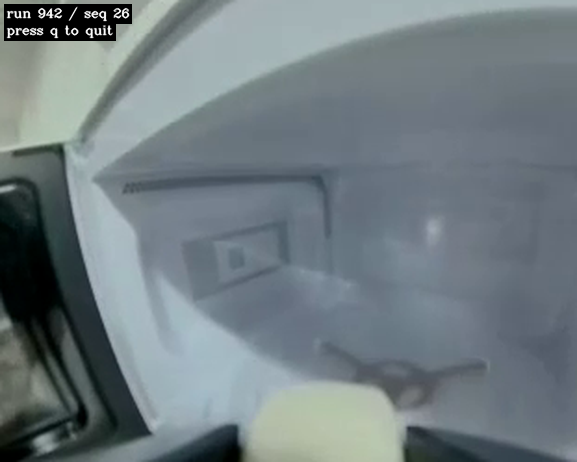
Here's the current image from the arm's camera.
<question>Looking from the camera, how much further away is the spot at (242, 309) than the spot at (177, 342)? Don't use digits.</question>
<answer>Six centimetres</answer>
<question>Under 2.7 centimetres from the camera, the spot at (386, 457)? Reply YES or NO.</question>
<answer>NO</answer>
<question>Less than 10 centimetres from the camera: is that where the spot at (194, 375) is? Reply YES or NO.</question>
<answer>NO</answer>
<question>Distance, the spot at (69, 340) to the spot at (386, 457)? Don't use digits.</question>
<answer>Twenty centimetres</answer>
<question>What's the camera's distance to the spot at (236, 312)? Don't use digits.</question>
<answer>Twenty-six centimetres</answer>
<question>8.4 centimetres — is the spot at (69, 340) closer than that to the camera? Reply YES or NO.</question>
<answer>NO</answer>
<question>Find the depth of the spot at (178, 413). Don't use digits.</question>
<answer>Eighteen centimetres</answer>
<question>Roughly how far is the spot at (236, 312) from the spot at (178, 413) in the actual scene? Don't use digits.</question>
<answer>Eleven centimetres</answer>
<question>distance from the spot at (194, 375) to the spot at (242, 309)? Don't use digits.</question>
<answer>Eight centimetres</answer>
